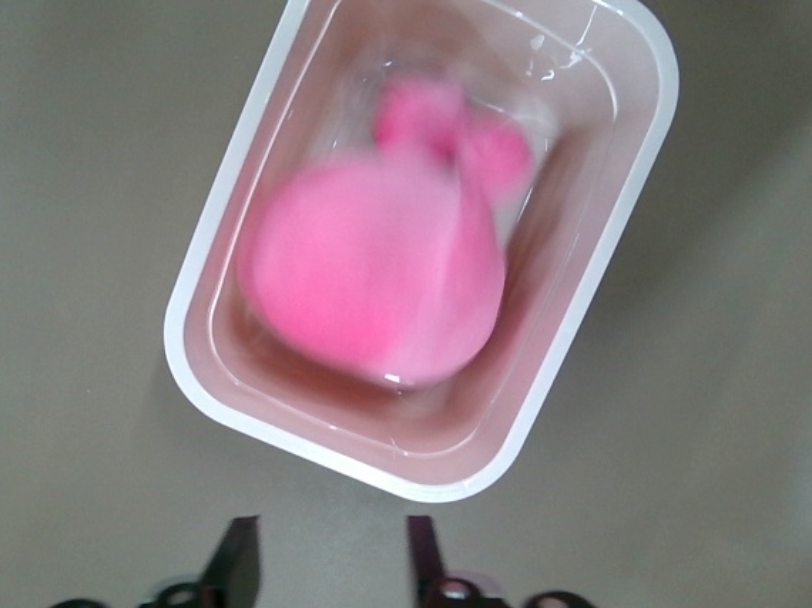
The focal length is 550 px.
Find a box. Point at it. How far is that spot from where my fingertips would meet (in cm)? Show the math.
Where the fingertips would meet: pixel (331, 544), depth ≈ 16.4 cm
Box: pixel (581, 70), depth ≈ 37.7 cm
Forward = object depth - fingertip depth = 37.7 - 16.4 = 21.3 cm
Right of the fingertips ≈ 15.8 cm
Down from the fingertips ≈ -24.8 cm
Total distance = √(forward² + right² + down²) = √(21.3² + 15.8² + (-24.8)²) = 36.3 cm
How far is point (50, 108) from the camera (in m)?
0.453
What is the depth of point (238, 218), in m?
0.356
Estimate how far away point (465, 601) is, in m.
0.112
